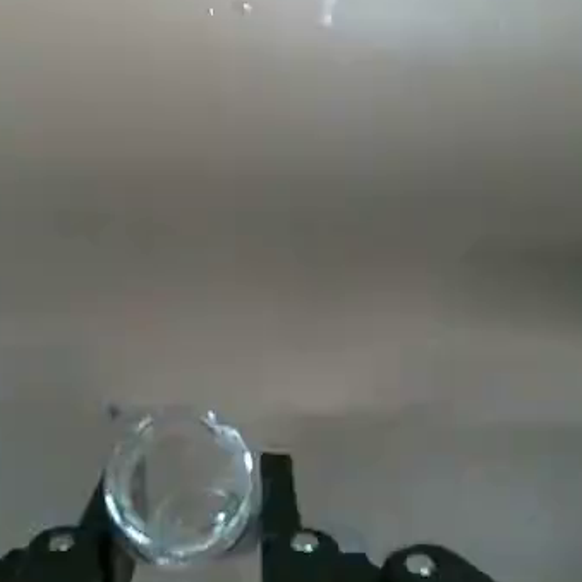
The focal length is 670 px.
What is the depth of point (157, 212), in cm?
23.9
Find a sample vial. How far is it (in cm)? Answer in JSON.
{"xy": [181, 486], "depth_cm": 12.7}
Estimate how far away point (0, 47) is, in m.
0.267
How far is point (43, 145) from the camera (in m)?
0.249
